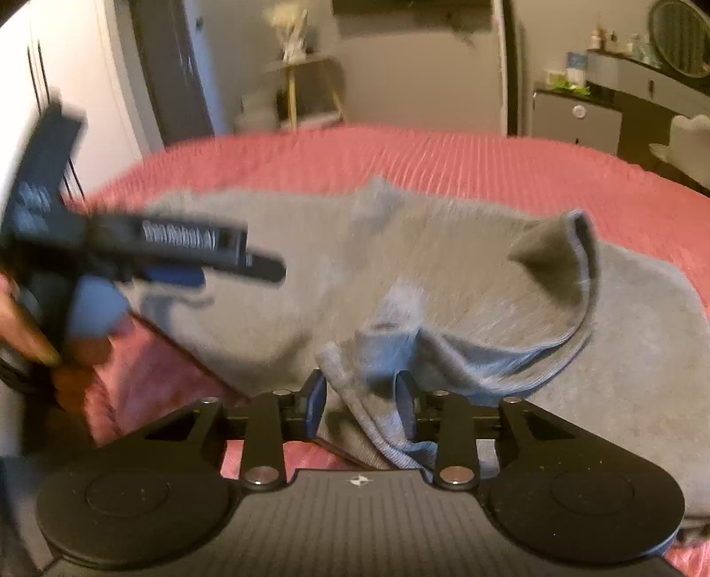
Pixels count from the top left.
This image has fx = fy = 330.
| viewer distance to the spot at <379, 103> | 1.8 metres |
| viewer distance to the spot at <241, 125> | 1.9 metres |
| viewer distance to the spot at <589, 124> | 1.0 metres |
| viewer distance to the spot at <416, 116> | 1.8 metres |
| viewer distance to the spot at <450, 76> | 1.5 metres |
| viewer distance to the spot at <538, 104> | 1.1 metres |
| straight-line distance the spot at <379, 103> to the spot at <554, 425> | 2.1 metres |
